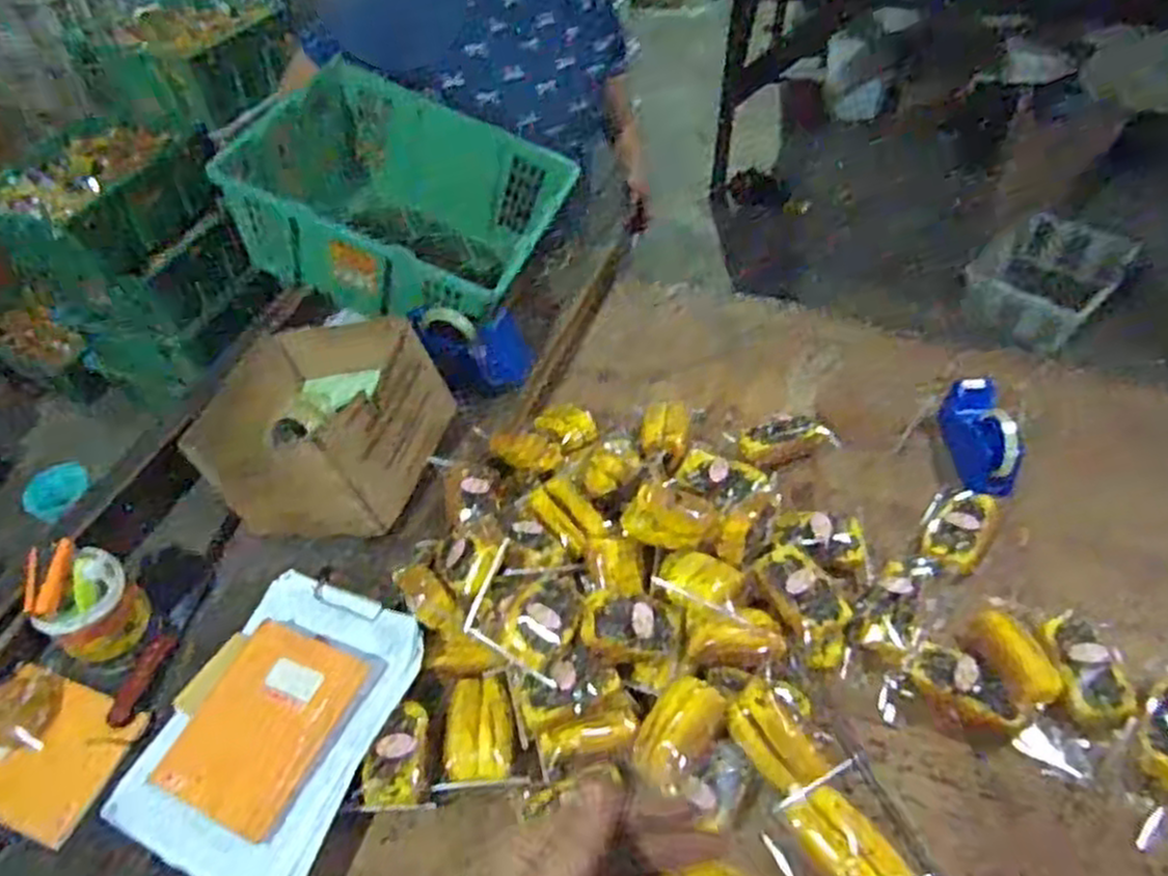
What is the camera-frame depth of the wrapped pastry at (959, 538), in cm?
106.2
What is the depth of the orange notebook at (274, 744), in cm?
90.7
